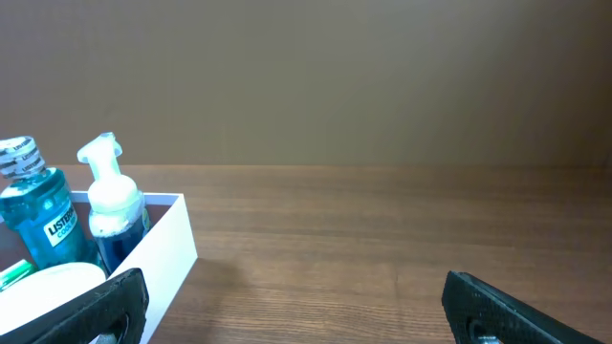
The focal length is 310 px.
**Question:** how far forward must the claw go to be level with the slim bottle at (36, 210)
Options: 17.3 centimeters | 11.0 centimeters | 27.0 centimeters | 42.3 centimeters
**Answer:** 17.3 centimeters

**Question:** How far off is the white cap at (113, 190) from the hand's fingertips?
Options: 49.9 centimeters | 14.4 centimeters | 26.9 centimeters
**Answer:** 26.9 centimeters

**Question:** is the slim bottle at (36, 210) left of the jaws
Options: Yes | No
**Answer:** Yes

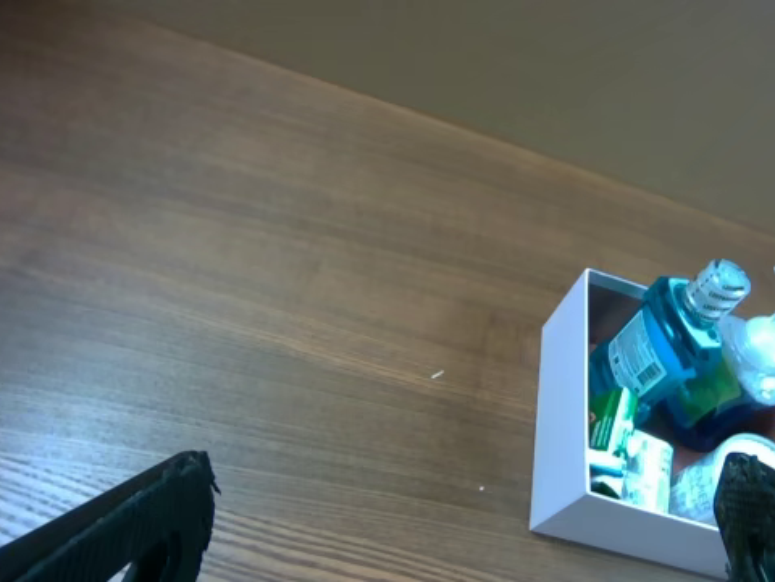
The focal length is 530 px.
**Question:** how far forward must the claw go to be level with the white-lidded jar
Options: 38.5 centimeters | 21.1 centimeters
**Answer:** 21.1 centimeters

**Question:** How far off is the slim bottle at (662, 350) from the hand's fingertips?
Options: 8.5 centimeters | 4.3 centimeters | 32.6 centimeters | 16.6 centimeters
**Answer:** 32.6 centimeters

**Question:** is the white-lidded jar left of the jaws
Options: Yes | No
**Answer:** No

